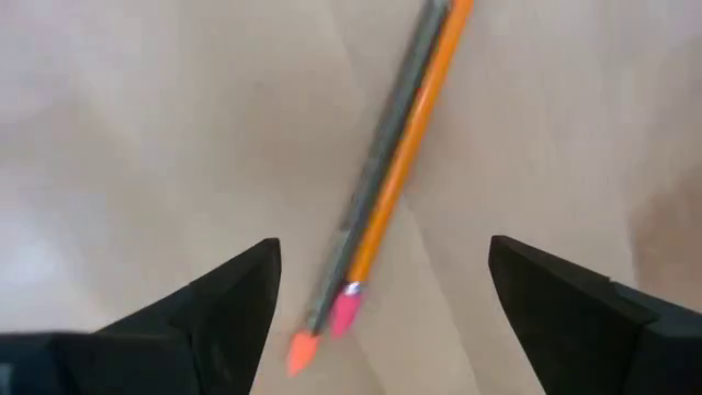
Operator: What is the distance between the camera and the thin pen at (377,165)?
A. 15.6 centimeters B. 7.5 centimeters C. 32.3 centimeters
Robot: A
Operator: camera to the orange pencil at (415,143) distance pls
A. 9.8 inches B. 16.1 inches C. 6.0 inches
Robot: C
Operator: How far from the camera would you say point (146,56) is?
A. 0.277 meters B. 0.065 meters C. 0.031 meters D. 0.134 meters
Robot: D
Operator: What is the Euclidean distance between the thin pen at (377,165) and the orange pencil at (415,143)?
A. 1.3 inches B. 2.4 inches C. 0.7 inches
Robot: C
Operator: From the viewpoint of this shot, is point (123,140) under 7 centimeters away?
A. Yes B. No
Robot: B
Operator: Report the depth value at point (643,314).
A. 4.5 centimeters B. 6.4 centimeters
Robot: B
